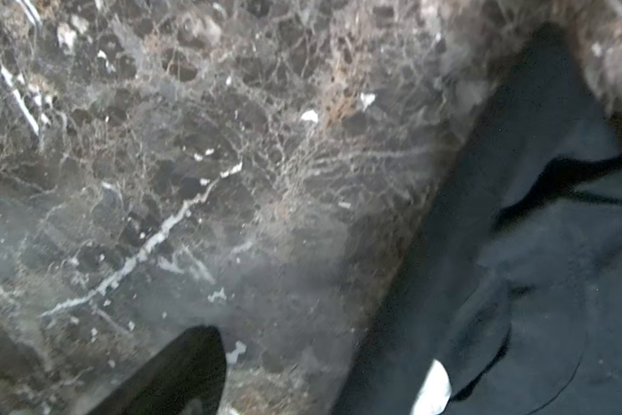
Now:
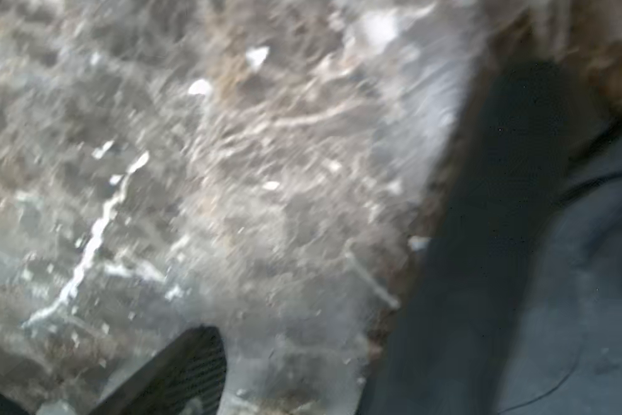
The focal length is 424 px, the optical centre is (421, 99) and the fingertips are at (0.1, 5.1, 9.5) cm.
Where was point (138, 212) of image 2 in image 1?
[213, 214]
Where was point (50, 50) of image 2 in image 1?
[192, 68]
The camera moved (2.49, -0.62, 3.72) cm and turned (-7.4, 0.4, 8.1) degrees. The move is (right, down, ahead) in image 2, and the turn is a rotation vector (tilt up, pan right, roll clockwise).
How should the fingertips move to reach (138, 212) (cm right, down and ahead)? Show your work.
In image 1: (213, 214)
Lens distortion: small
Without the rotation = (213, 214) rotated by (7.4, -0.4, -8.1) degrees = (230, 185)
Shift in x = 230 - 138 = 92 px
Pixels from centre = 230 - 421 = -191 px
Depth = (focal length * move right - pixels from centre * move ahead) / shift = (424 * 2.49 - (-191) * 3.72) / 92 = (1055.76 - (-710.52)) / 92 = 1766.28 / 92 = 19.2 cm
Right of the camera: about -12.8 cm
Down from the camera: about 4.8 cm
From the fingertips = (right, down, depth) - fingertips = (-12.8, 4.8, 19.2) - (0.1, 5.1, 9.5) = (-12.9, -0.3, 9.7) cm
Between the fingers? no
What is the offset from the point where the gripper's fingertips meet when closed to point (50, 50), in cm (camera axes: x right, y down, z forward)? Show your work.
In image 1: (192, 68)
Lens distortion: small
Without the rotation = (192, 68) rotated by (7.4, -0.4, -8.1) degrees = (179, 46)
Shift in x = 179 - 50 = 129 px
Pixels from centre = 179 - 421 = -242 px
Depth = (focal length * move right - pixels from centre * move ahead) / shift = (424 * 2.49 - (-242) * 3.72) / 129 = (1055.76 - (-900.24)) / 129 = 1956 / 129 = 15.2 cm
Right of the camera = (x - centre x) * depth / focal length = (50 - 421) * 15.2 / 424 = -13.3 cm
Down from the camera = (y - centre y) * depth / focal length = (50 - 99) * 15.2 / 424 = -1.8 cm
From the fingertips = (right, down, depth) - fingertips = (-13.3, -1.8, 15.2) - (0.1, 5.1, 9.5) = (-13.4, -6.9, 5.7) cm
Between the fingers? no
